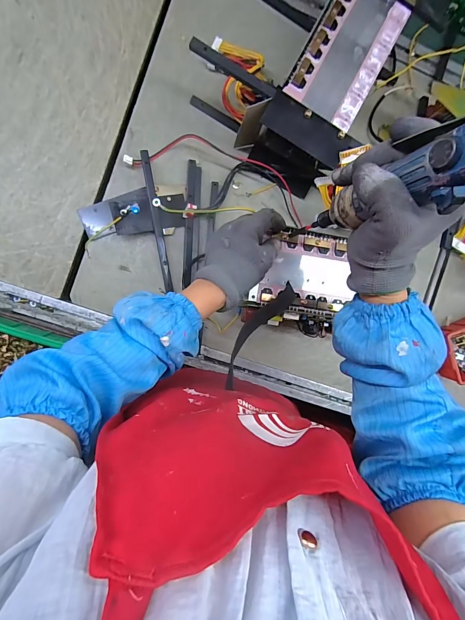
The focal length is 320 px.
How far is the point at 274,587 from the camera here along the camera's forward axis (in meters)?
0.147

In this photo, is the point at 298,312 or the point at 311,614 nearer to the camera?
the point at 311,614

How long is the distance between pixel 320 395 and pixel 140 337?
15.57 inches

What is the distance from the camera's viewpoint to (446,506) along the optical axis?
0.255 metres

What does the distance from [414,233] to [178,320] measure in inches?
8.51

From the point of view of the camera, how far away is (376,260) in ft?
0.856

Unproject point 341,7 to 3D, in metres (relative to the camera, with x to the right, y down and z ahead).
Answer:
(0.150, -0.415, 0.442)

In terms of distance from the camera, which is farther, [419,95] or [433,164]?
[419,95]

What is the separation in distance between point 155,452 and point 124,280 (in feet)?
1.216

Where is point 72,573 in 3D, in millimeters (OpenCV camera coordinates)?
(-67, 111, 135)

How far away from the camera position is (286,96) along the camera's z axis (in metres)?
0.437

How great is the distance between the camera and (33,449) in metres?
0.203

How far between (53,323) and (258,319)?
33.6 centimetres

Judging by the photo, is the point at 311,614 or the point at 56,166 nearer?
the point at 311,614

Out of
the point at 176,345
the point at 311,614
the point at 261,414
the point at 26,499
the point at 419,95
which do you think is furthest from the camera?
the point at 419,95

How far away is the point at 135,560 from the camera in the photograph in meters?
0.145

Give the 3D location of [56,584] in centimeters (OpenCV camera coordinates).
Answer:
(-7.1, 11.1, 13.0)

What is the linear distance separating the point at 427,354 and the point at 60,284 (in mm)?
509

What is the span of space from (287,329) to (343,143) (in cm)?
30.0

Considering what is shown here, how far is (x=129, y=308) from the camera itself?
320mm

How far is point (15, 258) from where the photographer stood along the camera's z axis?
1.650 ft

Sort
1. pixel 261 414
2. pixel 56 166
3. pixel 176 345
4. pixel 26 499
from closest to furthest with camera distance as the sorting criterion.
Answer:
1. pixel 26 499
2. pixel 261 414
3. pixel 176 345
4. pixel 56 166

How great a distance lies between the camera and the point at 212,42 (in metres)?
0.529
